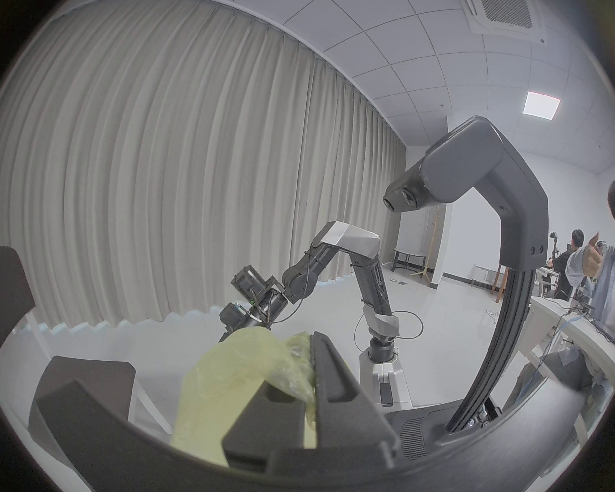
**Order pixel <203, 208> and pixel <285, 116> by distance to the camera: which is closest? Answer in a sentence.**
In the depth comparison of pixel <203, 208> and pixel <285, 116>, the closer one is pixel <203, 208>.

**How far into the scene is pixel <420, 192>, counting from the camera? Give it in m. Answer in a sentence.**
The z-distance from the camera to pixel <420, 192> is 0.10 m.

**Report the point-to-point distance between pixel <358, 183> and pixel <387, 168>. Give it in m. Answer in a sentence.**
The segment joining pixel <358, 183> and pixel <387, 168> has a length of 1.17 m.

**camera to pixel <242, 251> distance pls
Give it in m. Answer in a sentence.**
Relative to the camera, pixel <242, 251> sits at a depth of 1.42 m.

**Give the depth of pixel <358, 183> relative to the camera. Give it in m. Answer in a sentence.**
The picture puts pixel <358, 183> at a depth of 2.44 m.

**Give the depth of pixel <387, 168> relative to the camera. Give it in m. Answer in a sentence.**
From the viewpoint of this photo, pixel <387, 168> is 3.03 m away.

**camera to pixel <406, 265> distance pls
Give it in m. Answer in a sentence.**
Pixel <406, 265> is at a depth of 3.83 m.

